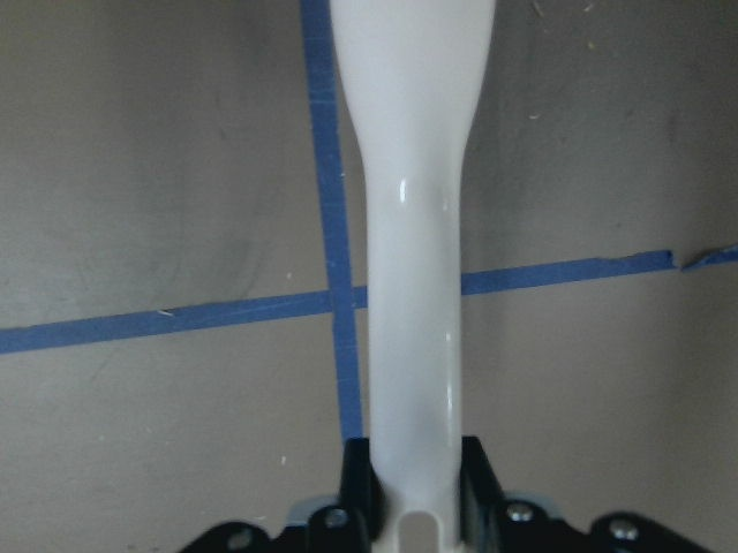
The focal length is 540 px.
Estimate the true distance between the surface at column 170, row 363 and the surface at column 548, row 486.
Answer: 195 millimeters
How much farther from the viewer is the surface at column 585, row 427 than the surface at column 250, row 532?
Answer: 156 millimeters
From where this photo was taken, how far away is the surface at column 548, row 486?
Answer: 273 millimeters
